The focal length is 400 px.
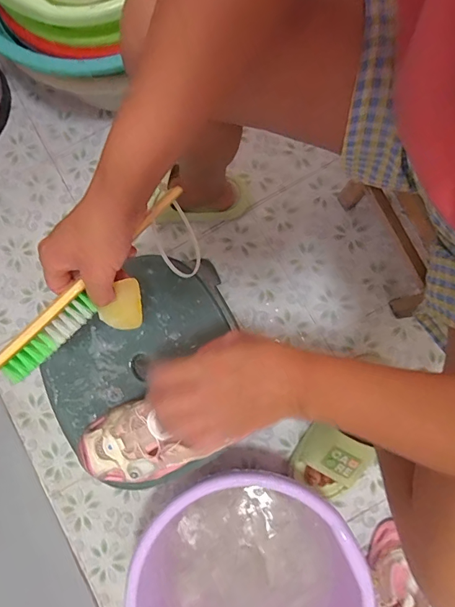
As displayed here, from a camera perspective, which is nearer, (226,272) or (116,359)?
(116,359)

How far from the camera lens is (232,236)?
0.80 metres

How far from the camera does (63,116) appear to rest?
83.5cm

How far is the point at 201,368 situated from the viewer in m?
0.32

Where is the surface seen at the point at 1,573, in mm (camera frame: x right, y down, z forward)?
(-391, 467, 706)

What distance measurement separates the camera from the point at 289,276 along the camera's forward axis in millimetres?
794

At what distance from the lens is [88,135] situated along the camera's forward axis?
84.0cm

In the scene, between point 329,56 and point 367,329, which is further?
point 367,329

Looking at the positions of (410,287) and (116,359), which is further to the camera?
(410,287)

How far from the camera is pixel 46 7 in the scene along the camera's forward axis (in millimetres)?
567

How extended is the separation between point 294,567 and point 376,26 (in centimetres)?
76.4

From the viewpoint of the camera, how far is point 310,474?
72.8cm

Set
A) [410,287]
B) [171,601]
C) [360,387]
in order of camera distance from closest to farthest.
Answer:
[360,387] → [171,601] → [410,287]

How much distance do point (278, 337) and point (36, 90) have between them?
759mm

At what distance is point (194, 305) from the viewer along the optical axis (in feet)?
1.67

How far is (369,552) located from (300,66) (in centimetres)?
78.9

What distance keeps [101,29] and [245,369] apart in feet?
2.00

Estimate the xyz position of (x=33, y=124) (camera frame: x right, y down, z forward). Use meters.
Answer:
(-0.423, -0.391, 0.850)

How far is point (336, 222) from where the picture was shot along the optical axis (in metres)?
0.80

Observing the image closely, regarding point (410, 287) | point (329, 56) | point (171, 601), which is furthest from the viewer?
point (410, 287)

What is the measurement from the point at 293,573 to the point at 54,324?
2.021 feet

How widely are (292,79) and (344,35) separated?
6.4 cm

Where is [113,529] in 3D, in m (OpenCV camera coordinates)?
(-0.213, 0.420, 0.760)
